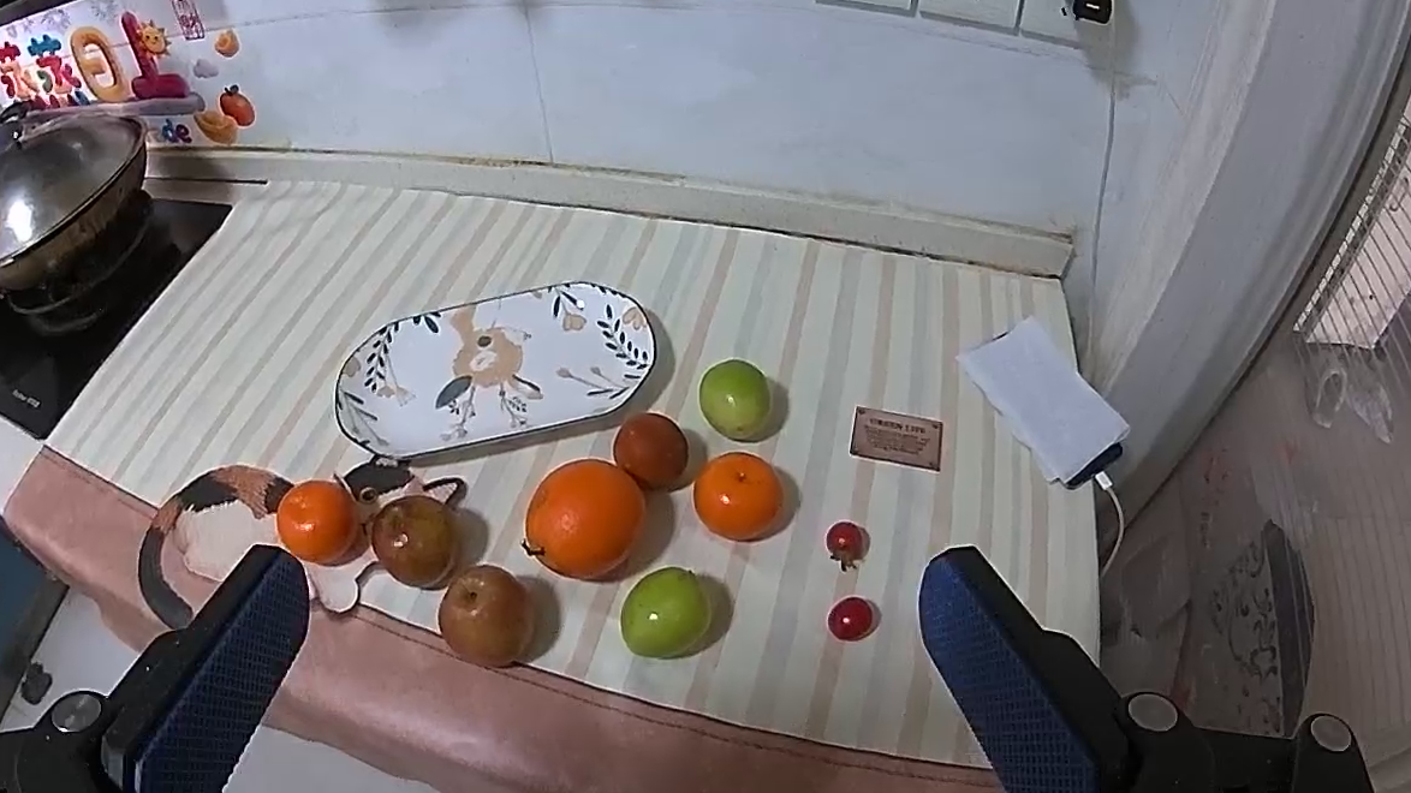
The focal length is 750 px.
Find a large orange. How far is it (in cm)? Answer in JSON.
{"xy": [588, 508], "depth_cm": 47.9}
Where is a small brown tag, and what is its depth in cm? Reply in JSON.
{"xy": [888, 437], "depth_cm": 56.9}
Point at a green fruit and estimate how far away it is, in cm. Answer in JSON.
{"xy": [667, 606], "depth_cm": 44.6}
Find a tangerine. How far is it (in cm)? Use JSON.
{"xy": [320, 530], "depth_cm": 51.2}
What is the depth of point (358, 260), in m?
0.79
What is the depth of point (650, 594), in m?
0.45
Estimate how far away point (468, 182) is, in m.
0.84
